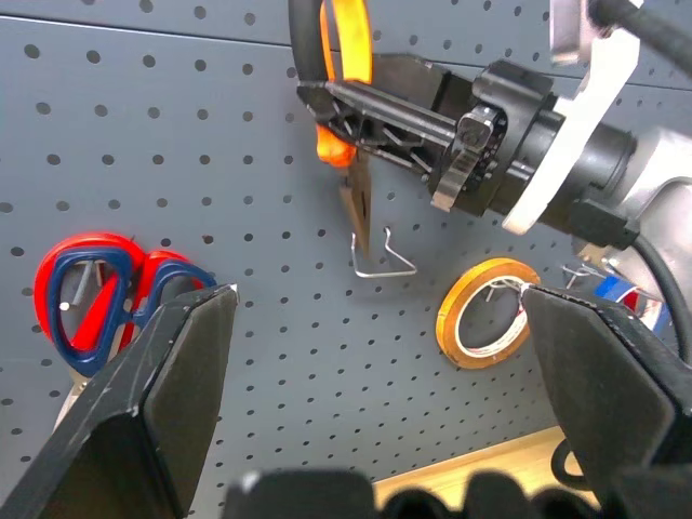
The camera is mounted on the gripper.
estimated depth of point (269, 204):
259 millimetres.
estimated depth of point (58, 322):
223 millimetres.
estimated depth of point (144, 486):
64 millimetres.
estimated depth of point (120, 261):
222 millimetres.
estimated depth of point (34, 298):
220 millimetres.
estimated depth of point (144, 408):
62 millimetres.
